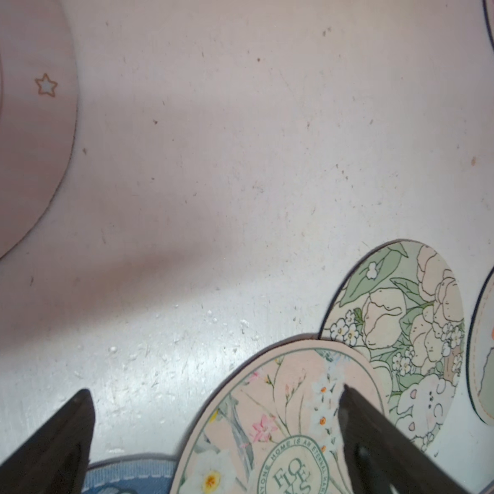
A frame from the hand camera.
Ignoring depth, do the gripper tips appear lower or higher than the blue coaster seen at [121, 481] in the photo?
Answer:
higher
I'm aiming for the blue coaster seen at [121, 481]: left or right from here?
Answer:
left
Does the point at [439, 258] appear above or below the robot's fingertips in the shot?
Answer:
above
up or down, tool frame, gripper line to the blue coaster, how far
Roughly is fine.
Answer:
down by 0.07 m
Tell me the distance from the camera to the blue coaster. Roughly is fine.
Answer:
about 0.14 m
